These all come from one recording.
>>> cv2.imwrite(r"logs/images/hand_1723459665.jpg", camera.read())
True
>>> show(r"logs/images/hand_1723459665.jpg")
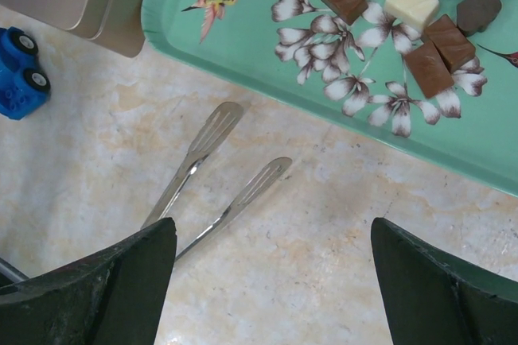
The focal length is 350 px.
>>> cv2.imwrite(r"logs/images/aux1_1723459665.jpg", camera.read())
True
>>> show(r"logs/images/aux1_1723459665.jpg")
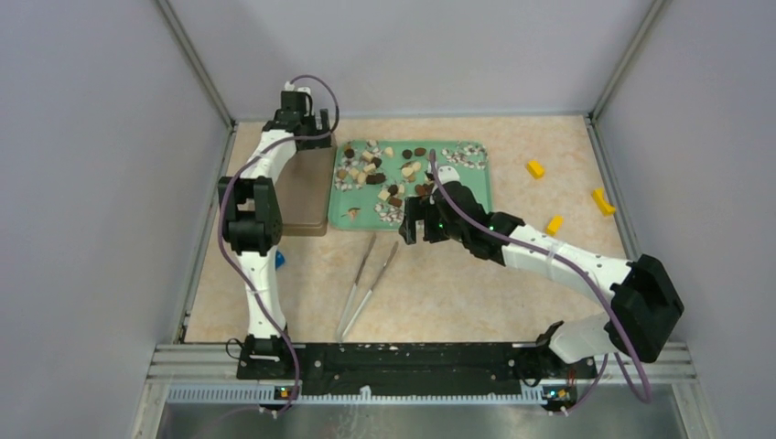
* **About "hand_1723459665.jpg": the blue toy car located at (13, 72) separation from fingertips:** 39cm
